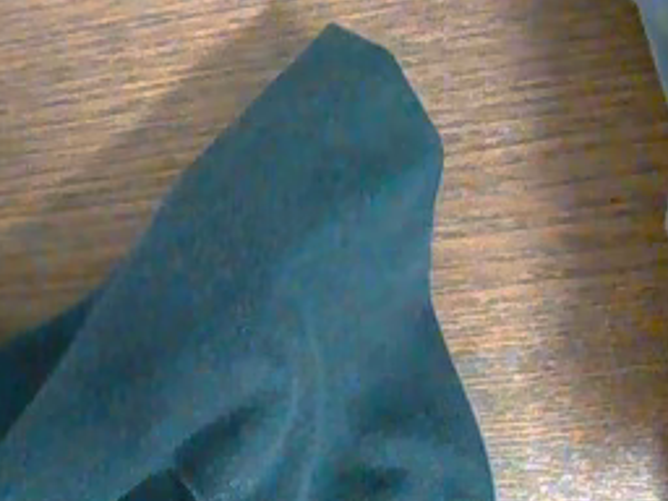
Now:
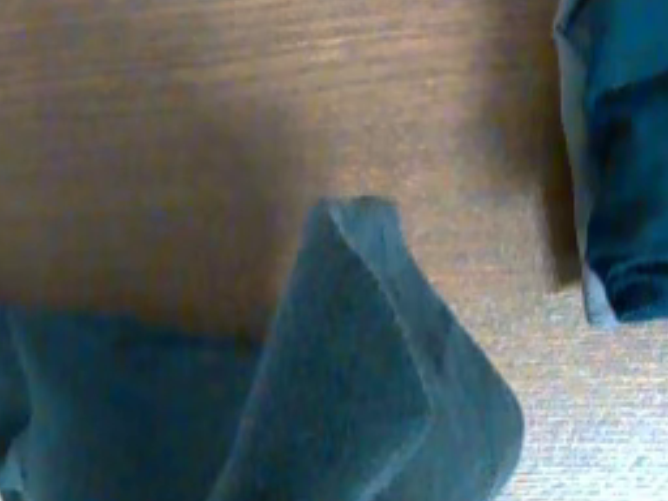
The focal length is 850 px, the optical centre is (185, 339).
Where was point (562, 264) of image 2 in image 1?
out of view
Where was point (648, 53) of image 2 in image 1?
out of view
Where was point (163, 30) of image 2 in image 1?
[99, 234]
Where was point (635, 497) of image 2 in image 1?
out of view
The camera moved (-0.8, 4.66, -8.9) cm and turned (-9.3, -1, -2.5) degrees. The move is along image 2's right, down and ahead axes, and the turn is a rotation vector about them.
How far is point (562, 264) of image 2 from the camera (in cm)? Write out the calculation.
In image 1: out of view, so can't triangulate
Depth by eye ~ 27.7 cm
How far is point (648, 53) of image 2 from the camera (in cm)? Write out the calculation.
In image 1: out of view, so can't triangulate
Depth by eye ~ 21.8 cm
